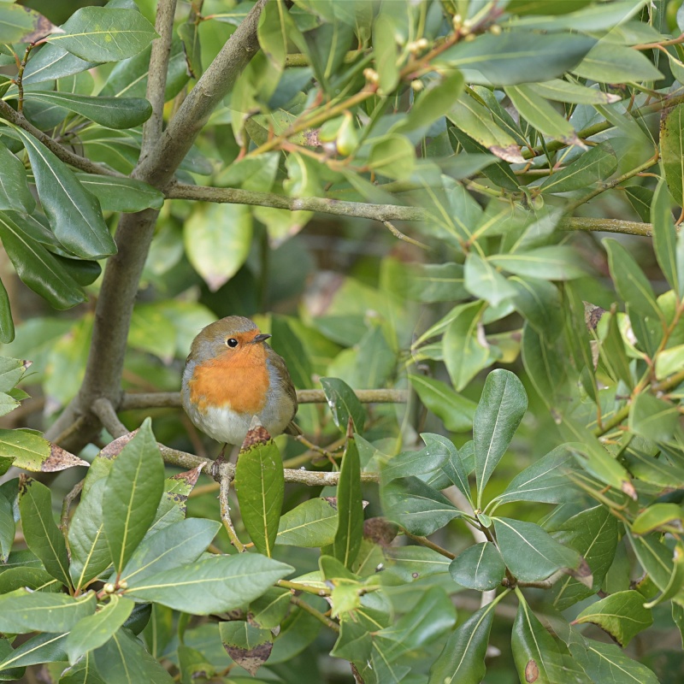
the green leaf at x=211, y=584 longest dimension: 10.1 cm.
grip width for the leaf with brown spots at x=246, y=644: 2.9 cm.
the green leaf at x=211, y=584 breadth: 3.2 cm.
